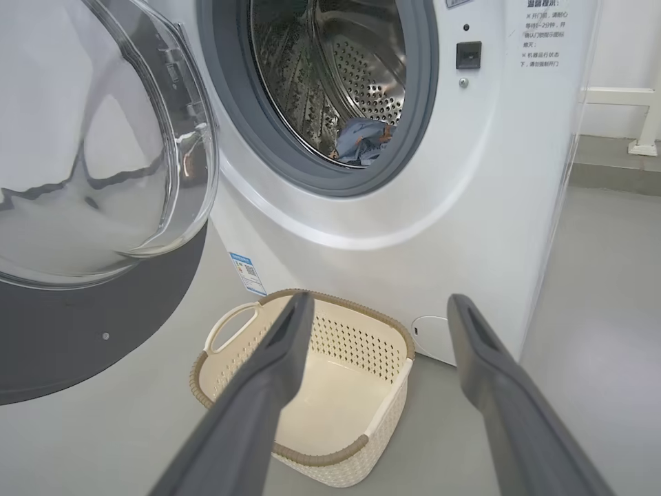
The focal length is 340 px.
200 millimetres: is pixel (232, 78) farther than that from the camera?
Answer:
yes
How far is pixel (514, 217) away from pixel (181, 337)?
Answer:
672 millimetres
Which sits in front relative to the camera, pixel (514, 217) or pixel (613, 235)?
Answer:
pixel (514, 217)
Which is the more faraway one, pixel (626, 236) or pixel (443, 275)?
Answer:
pixel (626, 236)
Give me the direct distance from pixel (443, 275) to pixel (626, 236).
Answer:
599 millimetres
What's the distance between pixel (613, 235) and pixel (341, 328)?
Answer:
669 millimetres
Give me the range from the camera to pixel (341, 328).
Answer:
538 millimetres
